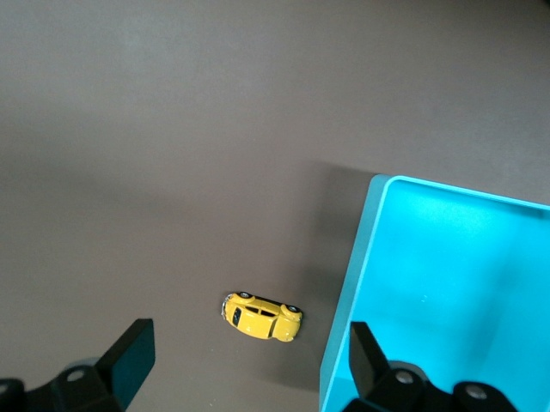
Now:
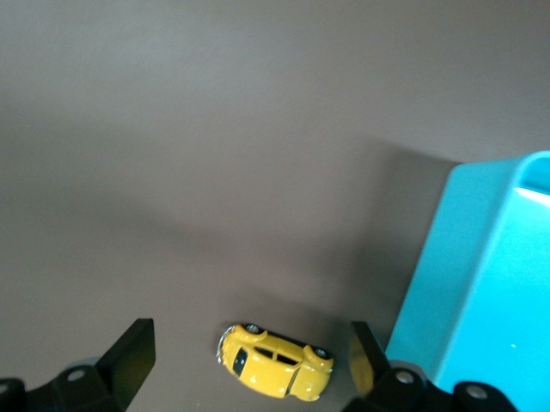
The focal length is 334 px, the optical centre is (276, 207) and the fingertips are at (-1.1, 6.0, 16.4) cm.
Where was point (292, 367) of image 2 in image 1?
[272, 318]
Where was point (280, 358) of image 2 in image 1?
[263, 313]
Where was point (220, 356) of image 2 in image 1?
[224, 315]
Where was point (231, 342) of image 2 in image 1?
[230, 305]
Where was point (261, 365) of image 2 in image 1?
[251, 318]
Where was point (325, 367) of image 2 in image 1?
[295, 318]
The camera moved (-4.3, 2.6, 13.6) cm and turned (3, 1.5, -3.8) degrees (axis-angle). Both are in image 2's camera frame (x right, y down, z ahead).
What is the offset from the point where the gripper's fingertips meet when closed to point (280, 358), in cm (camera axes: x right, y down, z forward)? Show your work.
Match in image 1: (263, 313)
Lens distortion: small
Corrected for the turn = (263, 313) rotated by (-3, -1.5, 3.8) degrees = (246, 331)
Parallax in x = 246 − 280 = -34 px
Pixels from centre = 246 − 276 = -30 px
Depth = (focal length × move right − pixels from centre × move ahead) / parallax = (334 × (-4.3) − (-30) × 13.6) / (-34) = (-1436.2 − (-408)) / (-34) = -1028.2 / (-34) = 30.2 cm
Right of the camera ≈ 0.3 cm
Down from the camera ≈ 13.9 cm
Offset = (right, down, depth) − fingertips = (0.3, 13.9, 30.2) − (-1.1, 6.0, 16.4) = (1.4, 7.9, 13.8) cm
Between the fingers? no
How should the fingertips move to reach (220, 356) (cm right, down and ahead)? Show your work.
Match in image 1: (224, 315)
Lens distortion: small
Corrected for the turn = (224, 315) rotated by (-3, -1.5, 3.8) degrees = (206, 331)
Parallax in y = 331 − 356 = -25 px
Pixels from centre = 331 − 207 = 124 px
Depth = (focal length × move down − pixels from centre × move ahead) / parallax = (334 × 2.6 − 124 × 13.6) / (-25) = (868.4 − 1686.4) / (-25) = -818 / (-25) = 32.7 cm
Right of the camera ≈ -5.6 cm
Down from the camera ≈ 14.8 cm
Offset = (right, down, depth) − fingertips = (-5.6, 14.8, 32.7) − (-1.1, 6.0, 16.4) = (-4.5, 8.8, 16.3) cm
Between the fingers? no
